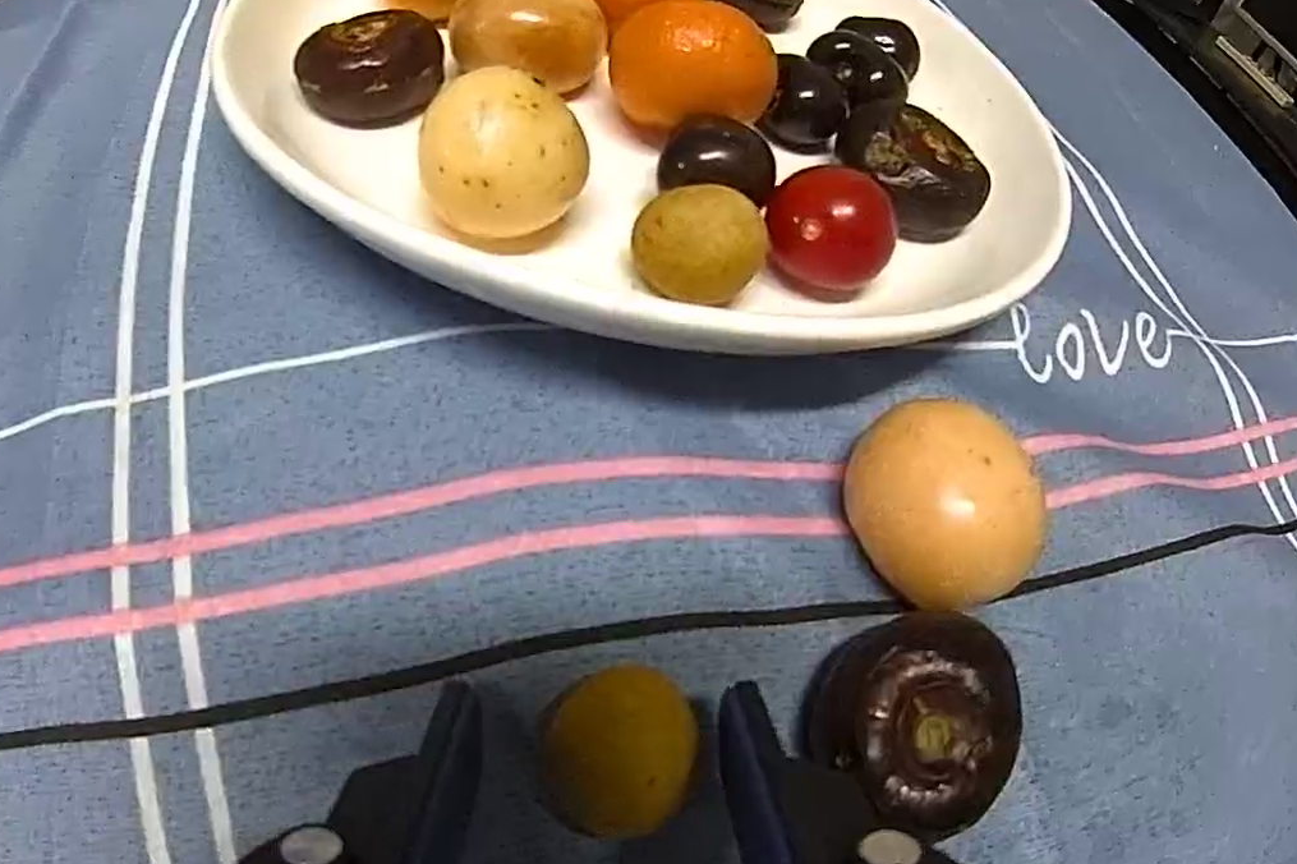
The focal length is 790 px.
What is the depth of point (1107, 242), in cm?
22.3
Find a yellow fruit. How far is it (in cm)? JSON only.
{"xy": [621, 730], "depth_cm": 11.7}
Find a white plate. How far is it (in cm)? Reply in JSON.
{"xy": [1026, 217], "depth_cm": 18.6}
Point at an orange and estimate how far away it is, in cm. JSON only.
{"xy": [677, 55], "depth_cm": 17.4}
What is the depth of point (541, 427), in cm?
16.1
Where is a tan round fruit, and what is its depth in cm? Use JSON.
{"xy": [941, 488], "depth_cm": 14.0}
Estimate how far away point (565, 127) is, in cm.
15.4
